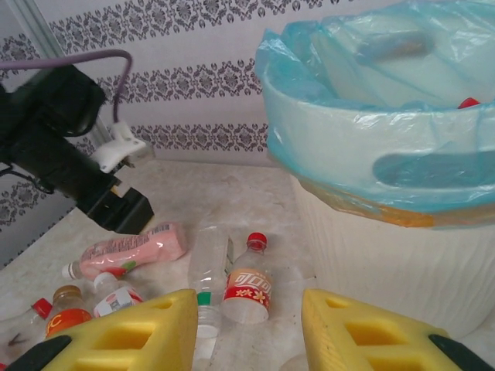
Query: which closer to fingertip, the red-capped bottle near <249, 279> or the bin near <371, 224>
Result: the bin
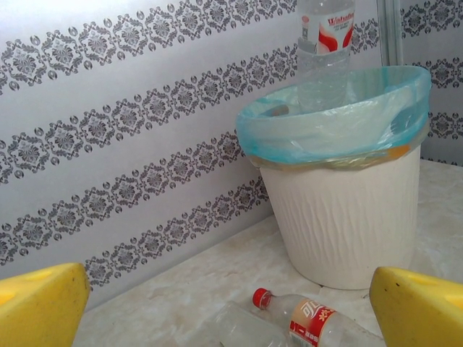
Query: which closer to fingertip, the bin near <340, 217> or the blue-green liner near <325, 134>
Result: the blue-green liner
